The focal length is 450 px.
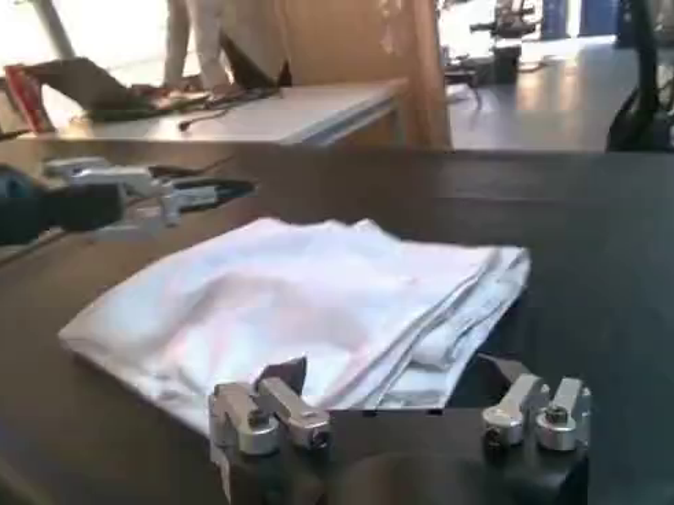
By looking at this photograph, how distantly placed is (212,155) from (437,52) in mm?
604

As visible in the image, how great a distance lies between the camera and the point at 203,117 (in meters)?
1.280

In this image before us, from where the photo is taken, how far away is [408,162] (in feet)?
2.051

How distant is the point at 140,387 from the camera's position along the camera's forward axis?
300 millimetres

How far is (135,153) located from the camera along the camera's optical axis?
996 mm

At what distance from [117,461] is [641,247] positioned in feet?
1.302

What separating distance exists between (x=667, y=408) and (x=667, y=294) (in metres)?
0.105

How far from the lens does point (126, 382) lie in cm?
31.4

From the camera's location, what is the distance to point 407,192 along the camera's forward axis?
1.758 feet

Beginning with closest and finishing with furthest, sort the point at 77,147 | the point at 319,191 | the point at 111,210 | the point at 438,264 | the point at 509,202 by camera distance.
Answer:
1. the point at 111,210
2. the point at 438,264
3. the point at 509,202
4. the point at 319,191
5. the point at 77,147

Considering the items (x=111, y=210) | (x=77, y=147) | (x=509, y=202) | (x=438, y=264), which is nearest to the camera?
(x=111, y=210)

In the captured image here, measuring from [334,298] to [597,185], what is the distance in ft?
1.062

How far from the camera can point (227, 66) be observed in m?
1.757

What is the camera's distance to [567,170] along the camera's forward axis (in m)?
0.498

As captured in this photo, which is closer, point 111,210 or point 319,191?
point 111,210

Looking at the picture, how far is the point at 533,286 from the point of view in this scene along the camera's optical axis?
0.327 metres

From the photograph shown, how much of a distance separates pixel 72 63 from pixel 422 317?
1367mm

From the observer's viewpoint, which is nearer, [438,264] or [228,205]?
[438,264]

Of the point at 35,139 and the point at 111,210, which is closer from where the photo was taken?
the point at 111,210

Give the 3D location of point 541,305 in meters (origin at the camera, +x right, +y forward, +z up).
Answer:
(0.145, 0.306, -0.037)

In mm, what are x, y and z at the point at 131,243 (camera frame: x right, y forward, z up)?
(-244, 552, 10)

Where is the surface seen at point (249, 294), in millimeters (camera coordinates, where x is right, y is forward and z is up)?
(-63, 334, -31)

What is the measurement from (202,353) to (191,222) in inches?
12.46
